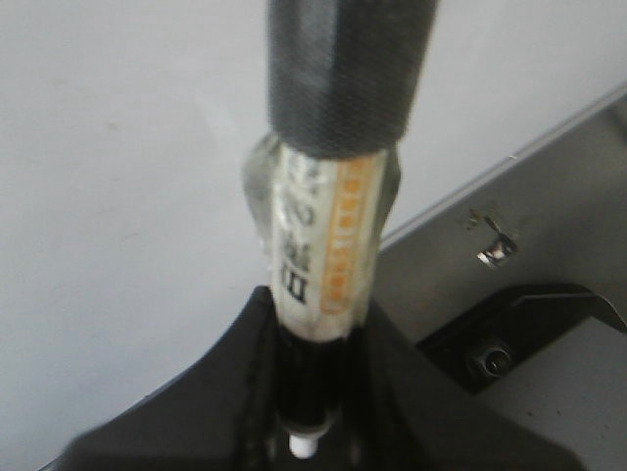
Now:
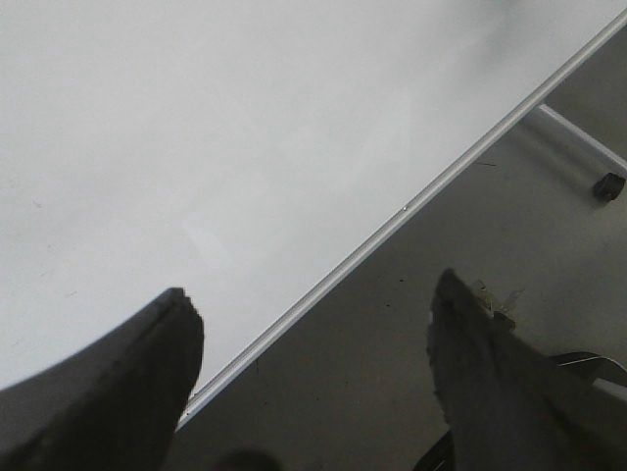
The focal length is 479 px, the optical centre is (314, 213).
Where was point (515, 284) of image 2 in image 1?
[529, 210]
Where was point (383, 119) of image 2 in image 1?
[536, 52]
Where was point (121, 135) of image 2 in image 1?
[234, 51]
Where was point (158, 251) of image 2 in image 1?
[244, 199]
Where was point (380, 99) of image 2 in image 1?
[544, 26]
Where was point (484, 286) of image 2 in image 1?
[497, 207]
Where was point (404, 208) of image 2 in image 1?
[508, 158]
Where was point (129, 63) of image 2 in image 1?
out of view
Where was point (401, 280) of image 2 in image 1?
hidden
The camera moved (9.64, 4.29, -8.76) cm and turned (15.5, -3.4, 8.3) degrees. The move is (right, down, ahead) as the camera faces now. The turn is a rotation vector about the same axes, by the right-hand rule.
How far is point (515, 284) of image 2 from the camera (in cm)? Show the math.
Same point in image 1: (529, 210)
Lens distortion: small
With the camera's turn undone = (529, 210) rotated by (-15.5, 3.4, -8.3) degrees = (577, 308)
Disparity in x = 577 - 515 = 62 px
Pixels from centre = 577 - 314 = 263 px
Depth = (focal length · move right - pixels from centre · move ahead) / disparity = (479 · 9.64 - 263 · (-8.76)) / 62 = (4617.56 - (-2303.88)) / 62 = 6921.44 / 62 = 111.6 cm
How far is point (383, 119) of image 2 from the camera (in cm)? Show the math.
Same point in image 1: (536, 52)
Lens distortion: small
With the camera's turn undone = (536, 52) rotated by (-15.5, 3.4, -8.3) degrees = (541, 154)
Disparity in x = 541 - 383 = 158 px
Pixels from centre = 541 - 314 = 227 px
Depth = (focal length · move right - pixels from centre · move ahead) / disparity = (479 · 9.64 - 227 · (-8.76)) / 158 = (4617.56 - (-1988.52)) / 158 = 6606.08 / 158 = 41.8 cm
